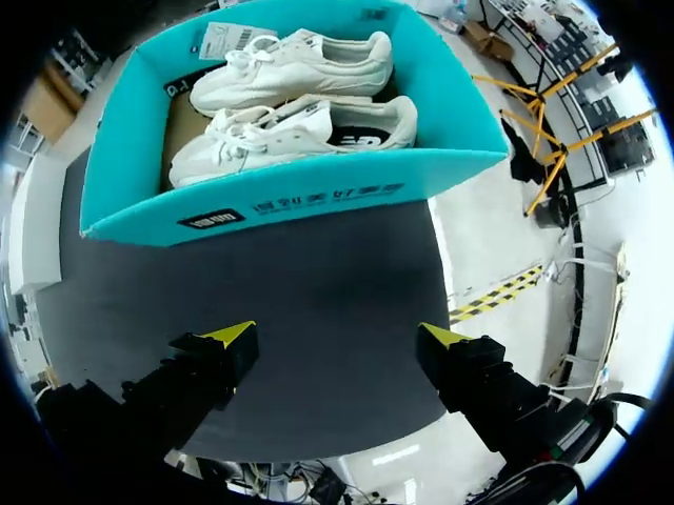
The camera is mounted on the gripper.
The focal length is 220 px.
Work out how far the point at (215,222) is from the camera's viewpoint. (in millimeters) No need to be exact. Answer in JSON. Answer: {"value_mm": 200}
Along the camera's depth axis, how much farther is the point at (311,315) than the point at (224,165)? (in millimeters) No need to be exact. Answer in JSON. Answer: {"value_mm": 84}
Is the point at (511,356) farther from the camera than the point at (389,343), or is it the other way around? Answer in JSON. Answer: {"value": "point at (511,356)"}
